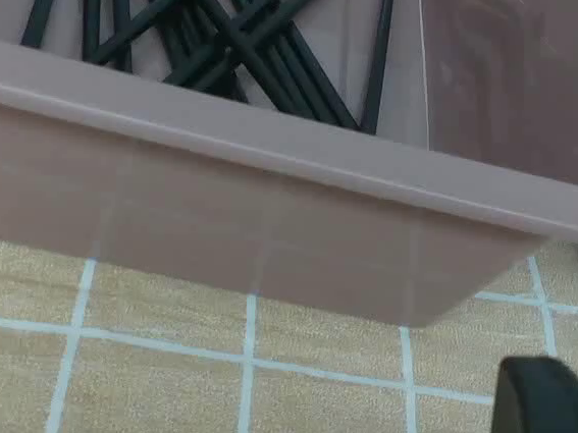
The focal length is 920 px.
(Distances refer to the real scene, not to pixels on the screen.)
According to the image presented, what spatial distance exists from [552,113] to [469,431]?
0.297 ft

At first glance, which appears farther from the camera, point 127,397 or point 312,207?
point 127,397

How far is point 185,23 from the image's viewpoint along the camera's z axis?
32.9 cm

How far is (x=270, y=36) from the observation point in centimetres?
33.0

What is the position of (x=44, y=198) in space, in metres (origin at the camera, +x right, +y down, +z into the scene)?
(-0.059, -0.004, 0.220)

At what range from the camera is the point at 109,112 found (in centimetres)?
17.0

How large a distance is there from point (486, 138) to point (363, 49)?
83 millimetres

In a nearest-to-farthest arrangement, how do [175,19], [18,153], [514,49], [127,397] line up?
[18,153]
[127,397]
[514,49]
[175,19]

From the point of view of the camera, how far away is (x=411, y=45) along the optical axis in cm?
36.8

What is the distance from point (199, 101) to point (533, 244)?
83 mm

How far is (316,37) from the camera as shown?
353 millimetres

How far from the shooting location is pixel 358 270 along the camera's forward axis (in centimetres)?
23.5

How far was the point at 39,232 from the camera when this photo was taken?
0.788ft

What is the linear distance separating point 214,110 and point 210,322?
3.56 inches

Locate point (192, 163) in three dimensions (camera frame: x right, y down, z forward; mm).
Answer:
(-20, -11, 193)

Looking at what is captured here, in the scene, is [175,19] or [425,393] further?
[175,19]

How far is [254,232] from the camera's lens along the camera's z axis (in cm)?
22.2

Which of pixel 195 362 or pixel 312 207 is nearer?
pixel 312 207

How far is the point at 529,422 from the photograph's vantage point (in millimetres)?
96

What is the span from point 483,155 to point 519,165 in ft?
0.086

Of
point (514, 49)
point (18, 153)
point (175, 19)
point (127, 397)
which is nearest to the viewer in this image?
point (18, 153)

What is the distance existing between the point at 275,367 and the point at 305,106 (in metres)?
0.101

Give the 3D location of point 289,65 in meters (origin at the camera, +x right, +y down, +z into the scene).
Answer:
(0.000, -0.054, 0.326)
